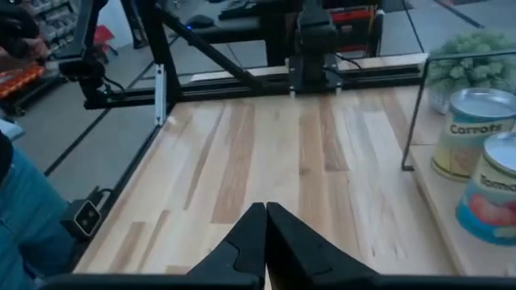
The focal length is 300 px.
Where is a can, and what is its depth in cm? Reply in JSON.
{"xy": [490, 212], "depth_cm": 29.6}
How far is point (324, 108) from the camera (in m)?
0.661
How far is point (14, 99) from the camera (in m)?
3.064
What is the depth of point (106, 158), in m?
2.135
